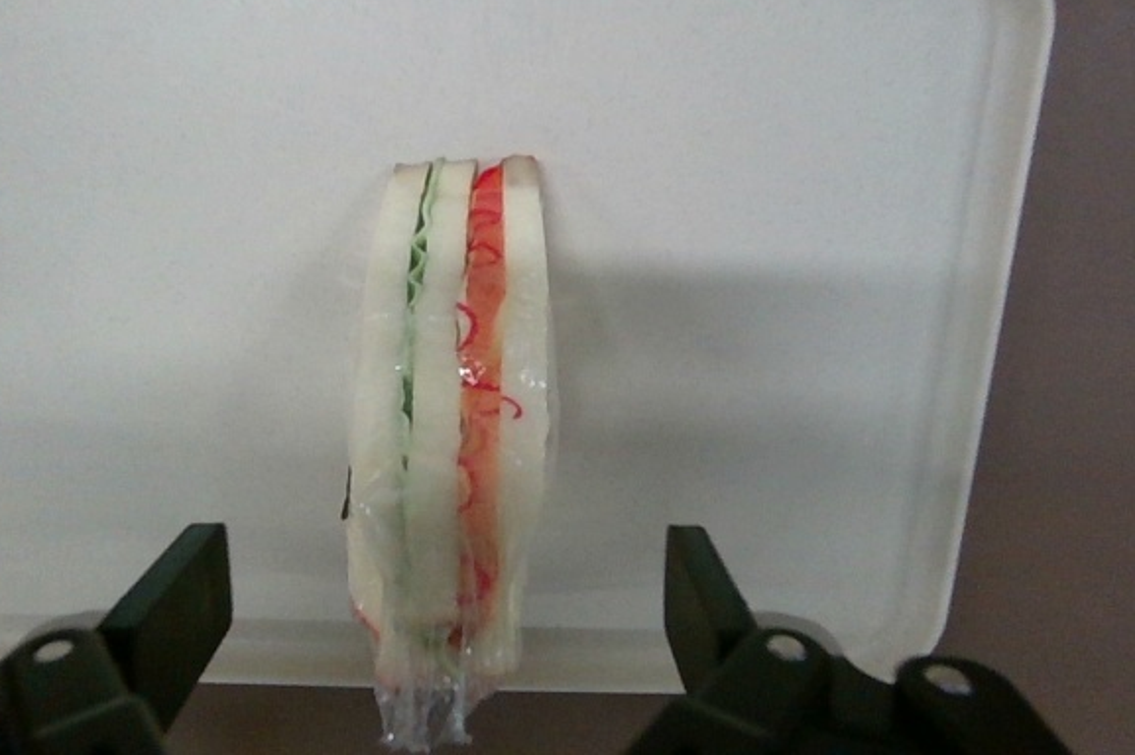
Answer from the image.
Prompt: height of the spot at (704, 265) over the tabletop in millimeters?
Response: Measured up from the tabletop, the spot at (704, 265) is at 0 mm.

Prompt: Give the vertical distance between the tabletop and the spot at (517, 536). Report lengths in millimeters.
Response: The spot at (517, 536) is 70 mm above the tabletop.

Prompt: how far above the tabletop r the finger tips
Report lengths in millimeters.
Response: The tool tip's height over the tabletop is 96 mm.

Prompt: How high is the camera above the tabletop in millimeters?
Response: The lens's height over the tabletop is 245 mm.

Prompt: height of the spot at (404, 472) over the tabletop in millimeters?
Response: Relative to the tabletop, the height of the spot at (404, 472) is 71 mm.

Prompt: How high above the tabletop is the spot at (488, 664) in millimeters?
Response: The spot at (488, 664) is 71 mm above the tabletop.

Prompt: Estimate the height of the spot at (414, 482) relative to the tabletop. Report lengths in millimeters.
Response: Measured up from the tabletop, the spot at (414, 482) is at 72 mm.

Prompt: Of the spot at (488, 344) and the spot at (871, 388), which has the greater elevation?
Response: The one that's higher is the spot at (488, 344).

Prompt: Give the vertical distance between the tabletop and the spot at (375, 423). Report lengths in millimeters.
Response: Relative to the tabletop, the height of the spot at (375, 423) is 66 mm.

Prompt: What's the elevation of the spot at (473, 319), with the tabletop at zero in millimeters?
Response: The spot at (473, 319) is 56 mm above the tabletop.

